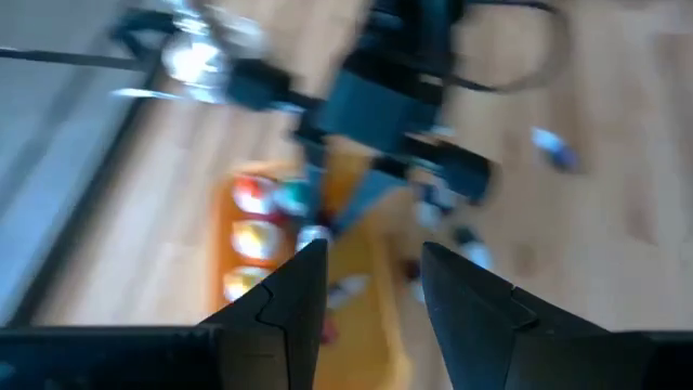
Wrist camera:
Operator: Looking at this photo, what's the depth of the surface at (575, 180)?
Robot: 14.2 in.
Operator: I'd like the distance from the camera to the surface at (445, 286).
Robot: 3.4 in.
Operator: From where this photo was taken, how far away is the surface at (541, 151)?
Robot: 14.9 in.
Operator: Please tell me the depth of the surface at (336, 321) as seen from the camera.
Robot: 12.8 in.
